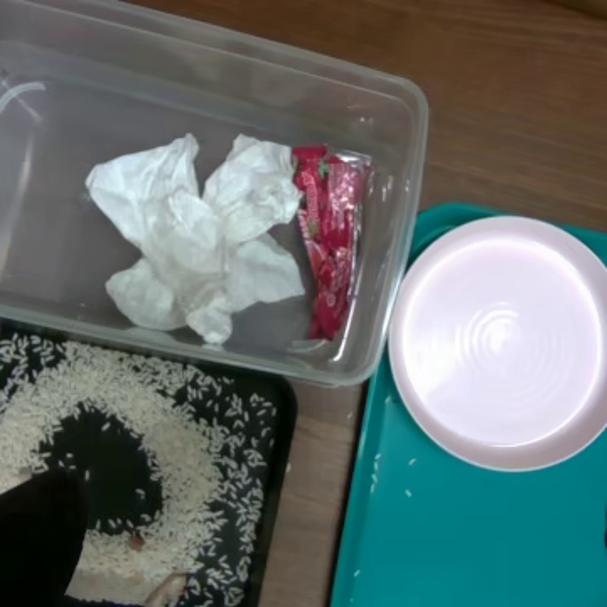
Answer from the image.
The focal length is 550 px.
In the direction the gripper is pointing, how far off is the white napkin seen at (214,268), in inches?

10.4

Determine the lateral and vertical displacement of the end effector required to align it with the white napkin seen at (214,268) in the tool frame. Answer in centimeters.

left: 8.8 and down: 6.5

